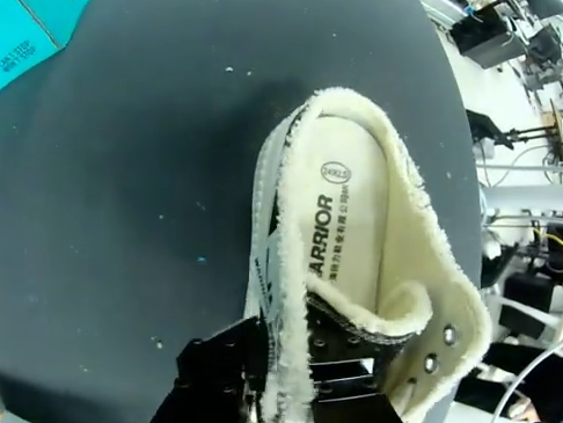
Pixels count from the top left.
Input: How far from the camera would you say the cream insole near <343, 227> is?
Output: about 13.2 cm
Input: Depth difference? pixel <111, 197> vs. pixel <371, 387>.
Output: about 6.5 cm
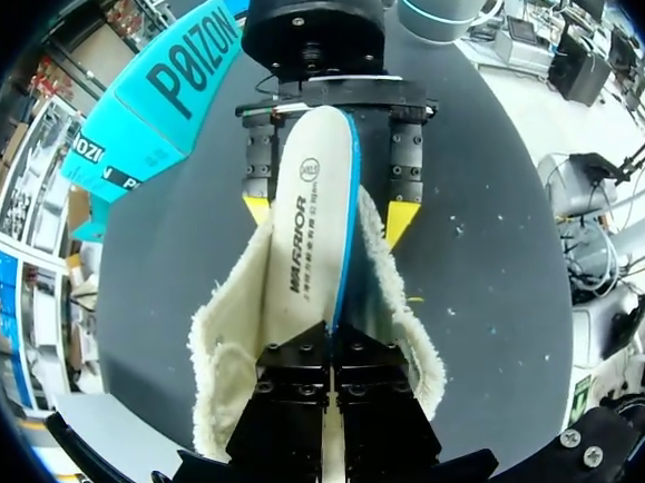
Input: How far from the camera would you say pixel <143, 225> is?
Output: about 27.2 cm
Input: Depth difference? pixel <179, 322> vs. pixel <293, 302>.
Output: about 8.2 cm
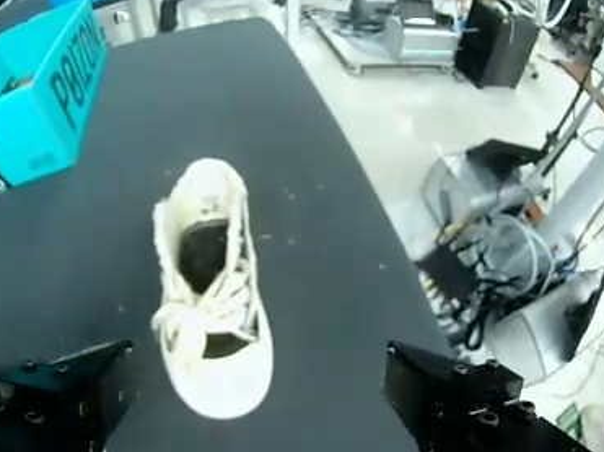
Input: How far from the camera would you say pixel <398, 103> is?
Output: about 177.9 cm
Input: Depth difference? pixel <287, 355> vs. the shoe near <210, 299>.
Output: about 5.9 cm
